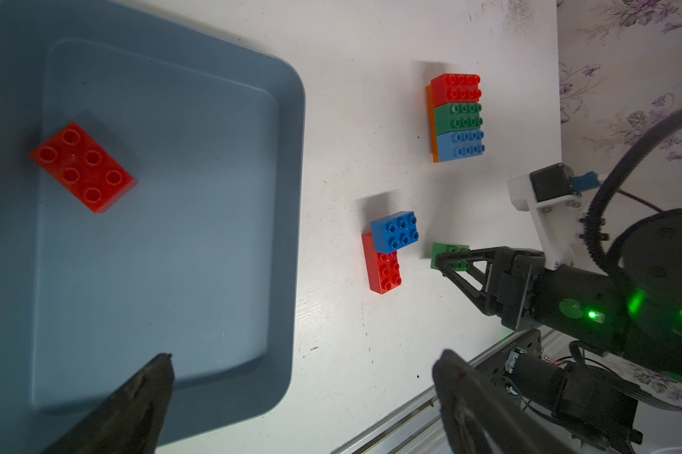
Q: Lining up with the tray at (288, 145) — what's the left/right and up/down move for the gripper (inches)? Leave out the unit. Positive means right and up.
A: [-0.7, 1.2]
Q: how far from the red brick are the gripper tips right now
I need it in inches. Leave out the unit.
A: 7.2
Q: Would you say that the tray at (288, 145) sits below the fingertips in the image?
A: no
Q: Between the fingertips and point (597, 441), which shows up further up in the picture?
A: the fingertips
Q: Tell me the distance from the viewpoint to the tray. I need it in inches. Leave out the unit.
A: 9.6
